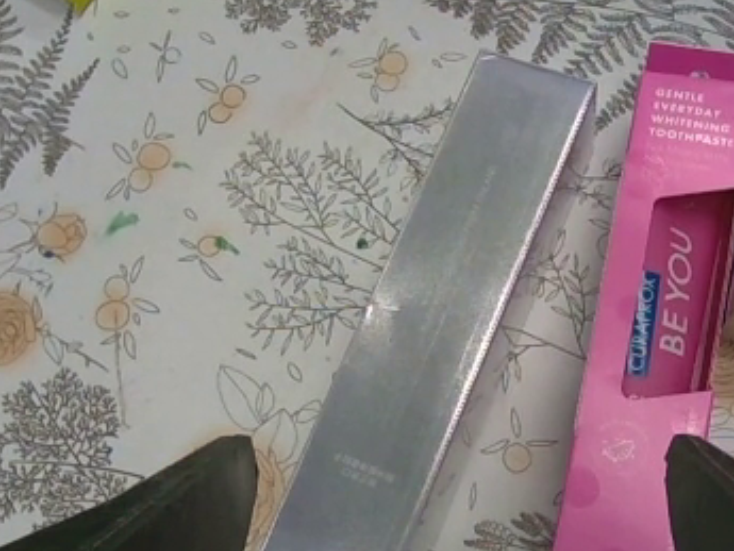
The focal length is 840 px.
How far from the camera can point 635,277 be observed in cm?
23.7

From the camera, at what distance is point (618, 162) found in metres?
0.282

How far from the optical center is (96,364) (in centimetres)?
30.2

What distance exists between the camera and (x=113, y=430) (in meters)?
0.294

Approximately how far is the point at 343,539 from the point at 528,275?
0.339 ft

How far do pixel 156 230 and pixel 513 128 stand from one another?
0.139m

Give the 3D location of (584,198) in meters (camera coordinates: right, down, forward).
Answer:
(0.074, -0.026, 0.281)

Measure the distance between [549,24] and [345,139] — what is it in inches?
3.32

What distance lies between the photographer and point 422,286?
23.8 cm

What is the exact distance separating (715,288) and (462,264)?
79 mm

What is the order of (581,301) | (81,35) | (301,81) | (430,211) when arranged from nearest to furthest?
(430,211), (581,301), (301,81), (81,35)

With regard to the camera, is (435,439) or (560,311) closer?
(435,439)

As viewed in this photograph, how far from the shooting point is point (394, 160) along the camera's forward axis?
301 millimetres

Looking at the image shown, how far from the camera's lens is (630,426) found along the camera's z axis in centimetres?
22.4

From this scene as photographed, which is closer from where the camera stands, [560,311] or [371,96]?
[560,311]

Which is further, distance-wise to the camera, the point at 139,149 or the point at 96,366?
the point at 139,149

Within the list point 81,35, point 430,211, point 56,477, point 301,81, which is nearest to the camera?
point 430,211

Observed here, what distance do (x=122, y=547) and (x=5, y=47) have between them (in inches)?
12.00

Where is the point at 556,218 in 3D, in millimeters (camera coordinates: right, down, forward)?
(64, -19, 280)

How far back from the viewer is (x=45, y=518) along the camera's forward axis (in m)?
0.290

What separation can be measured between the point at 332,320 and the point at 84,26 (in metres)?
0.160

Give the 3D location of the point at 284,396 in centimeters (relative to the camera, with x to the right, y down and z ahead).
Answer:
(-2.7, 4.1, 28.4)

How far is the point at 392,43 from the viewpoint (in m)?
0.315
